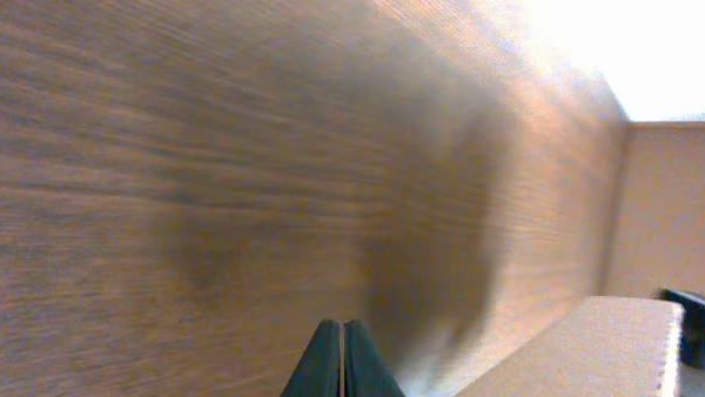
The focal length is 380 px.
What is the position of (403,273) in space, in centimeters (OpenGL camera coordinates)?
(3.0, -4.3, -22.2)

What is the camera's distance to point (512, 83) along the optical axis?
0.31 metres

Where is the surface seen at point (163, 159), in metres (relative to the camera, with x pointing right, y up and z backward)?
(-0.059, 0.012, -0.118)

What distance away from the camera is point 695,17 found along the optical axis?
0.42 meters

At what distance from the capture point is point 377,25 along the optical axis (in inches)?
7.22

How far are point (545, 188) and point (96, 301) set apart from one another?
0.41 metres

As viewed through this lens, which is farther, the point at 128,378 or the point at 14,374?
the point at 128,378

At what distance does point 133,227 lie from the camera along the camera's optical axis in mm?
113

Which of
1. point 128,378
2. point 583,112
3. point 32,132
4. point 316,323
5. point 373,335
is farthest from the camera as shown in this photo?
point 583,112

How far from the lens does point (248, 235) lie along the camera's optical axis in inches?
5.64

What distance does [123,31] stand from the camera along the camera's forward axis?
0.11 m

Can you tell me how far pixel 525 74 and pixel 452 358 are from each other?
24.1 cm

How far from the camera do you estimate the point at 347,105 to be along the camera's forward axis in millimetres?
174

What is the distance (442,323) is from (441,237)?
6.3cm

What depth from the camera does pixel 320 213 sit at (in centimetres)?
16.8

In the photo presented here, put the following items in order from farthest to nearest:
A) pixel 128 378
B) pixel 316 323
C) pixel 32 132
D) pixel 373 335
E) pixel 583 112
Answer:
1. pixel 583 112
2. pixel 373 335
3. pixel 316 323
4. pixel 128 378
5. pixel 32 132

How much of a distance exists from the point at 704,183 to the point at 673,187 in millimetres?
41

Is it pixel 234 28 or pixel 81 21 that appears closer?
pixel 81 21

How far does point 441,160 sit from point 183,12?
0.17 metres

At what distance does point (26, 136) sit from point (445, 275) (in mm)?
232

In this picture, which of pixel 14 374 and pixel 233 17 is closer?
pixel 14 374

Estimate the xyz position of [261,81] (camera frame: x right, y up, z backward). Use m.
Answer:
(-0.033, 0.043, -0.140)

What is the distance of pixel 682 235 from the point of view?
690 millimetres
